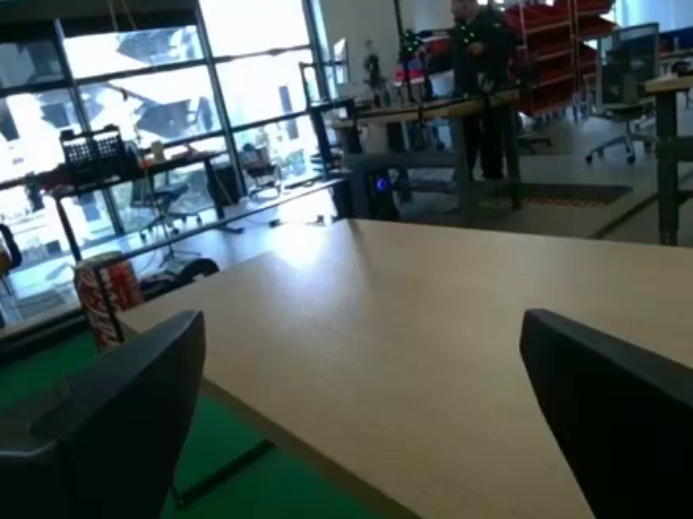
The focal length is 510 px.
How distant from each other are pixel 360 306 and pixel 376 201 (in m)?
3.55

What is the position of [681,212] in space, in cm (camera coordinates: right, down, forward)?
(190.4, -27.0, 296.8)

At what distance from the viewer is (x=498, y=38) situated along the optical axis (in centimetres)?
335.3

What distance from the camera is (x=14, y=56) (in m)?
3.35

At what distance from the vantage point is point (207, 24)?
11.886 feet

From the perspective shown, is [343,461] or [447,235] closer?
[343,461]

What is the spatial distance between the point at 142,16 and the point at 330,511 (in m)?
4.03

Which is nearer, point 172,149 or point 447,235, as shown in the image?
point 447,235

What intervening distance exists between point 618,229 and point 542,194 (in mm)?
885

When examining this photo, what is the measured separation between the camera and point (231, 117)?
3.71 m

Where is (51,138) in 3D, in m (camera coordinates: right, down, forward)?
(-2.029, -0.835, 3.426)

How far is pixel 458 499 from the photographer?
130 millimetres

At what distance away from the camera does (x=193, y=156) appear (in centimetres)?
348.3

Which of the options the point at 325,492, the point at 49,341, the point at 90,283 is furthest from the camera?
the point at 49,341

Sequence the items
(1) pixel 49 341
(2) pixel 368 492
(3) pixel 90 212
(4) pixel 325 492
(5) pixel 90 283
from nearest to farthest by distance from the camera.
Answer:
(2) pixel 368 492 → (4) pixel 325 492 → (5) pixel 90 283 → (1) pixel 49 341 → (3) pixel 90 212

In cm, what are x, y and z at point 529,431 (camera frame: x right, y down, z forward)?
(5.3, 5.0, 15.2)

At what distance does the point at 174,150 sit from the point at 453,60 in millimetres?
1983

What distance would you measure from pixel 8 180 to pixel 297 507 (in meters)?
3.84

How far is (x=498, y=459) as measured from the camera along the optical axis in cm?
14.2

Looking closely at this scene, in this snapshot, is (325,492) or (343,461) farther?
(325,492)

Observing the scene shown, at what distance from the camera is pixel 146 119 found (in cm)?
355.4

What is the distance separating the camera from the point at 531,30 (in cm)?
368.5

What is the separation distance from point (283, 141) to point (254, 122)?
0.25m
